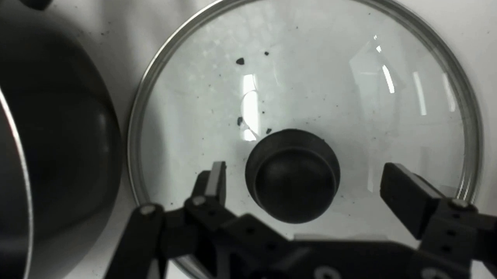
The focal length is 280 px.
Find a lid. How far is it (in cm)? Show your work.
Pixel: (335, 71)
Edges: (133, 107), (478, 127)
Span in pixels = √((478 - 133)² + (127 - 107)²) = 346 px
Actual span ≈ 24.6 cm
Distance from the camera = focal length · actual span / span in pixels = 280 · 24.6 / 346 = 19.9 cm
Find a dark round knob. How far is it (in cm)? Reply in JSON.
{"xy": [292, 167], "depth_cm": 16.0}
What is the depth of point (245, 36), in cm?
20.4
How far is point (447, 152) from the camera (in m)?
0.195
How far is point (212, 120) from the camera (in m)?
0.220
